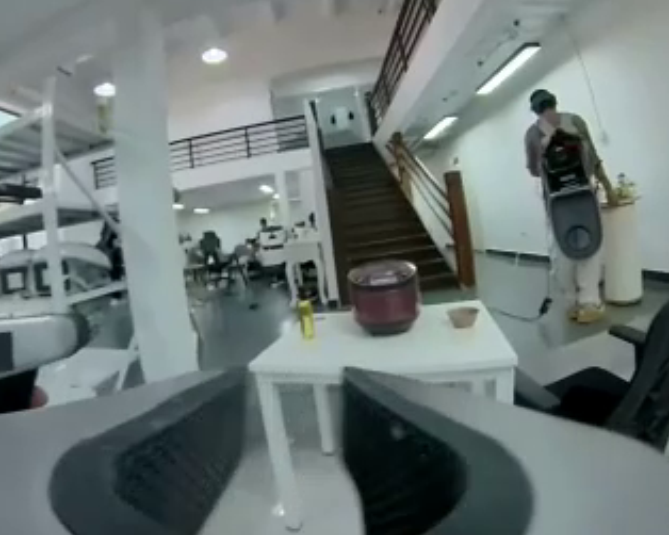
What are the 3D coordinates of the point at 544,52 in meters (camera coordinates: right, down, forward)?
(2.403, -2.233, 2.784)

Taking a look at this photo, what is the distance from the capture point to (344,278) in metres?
3.517

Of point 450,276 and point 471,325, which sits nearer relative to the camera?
point 471,325

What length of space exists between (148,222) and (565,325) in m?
2.770

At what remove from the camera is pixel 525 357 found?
1.872m

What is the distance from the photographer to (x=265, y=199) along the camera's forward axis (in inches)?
298.79

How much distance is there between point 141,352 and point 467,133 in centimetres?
554.8

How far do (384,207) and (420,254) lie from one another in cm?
124.6

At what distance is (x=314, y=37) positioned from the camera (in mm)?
6658

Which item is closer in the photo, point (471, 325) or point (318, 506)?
point (471, 325)

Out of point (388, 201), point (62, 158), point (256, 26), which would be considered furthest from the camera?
point (256, 26)

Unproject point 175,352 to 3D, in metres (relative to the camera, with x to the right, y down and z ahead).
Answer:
(-0.843, 0.487, 1.613)

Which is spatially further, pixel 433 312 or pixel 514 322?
pixel 514 322

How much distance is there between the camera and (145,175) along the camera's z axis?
56.08 inches

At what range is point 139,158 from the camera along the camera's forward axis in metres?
1.401

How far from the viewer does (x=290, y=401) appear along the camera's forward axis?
216.0 cm

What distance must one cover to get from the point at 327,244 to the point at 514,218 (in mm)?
2846

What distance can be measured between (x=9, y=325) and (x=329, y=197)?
3.384m

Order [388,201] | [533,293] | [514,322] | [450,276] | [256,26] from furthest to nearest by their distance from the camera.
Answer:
[256,26]
[388,201]
[450,276]
[533,293]
[514,322]

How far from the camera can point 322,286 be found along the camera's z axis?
3647mm

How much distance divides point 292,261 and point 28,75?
10.120ft

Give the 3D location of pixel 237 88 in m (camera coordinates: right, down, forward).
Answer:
(-2.337, -4.412, 6.890)

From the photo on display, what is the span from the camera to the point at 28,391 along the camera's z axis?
0.488 feet
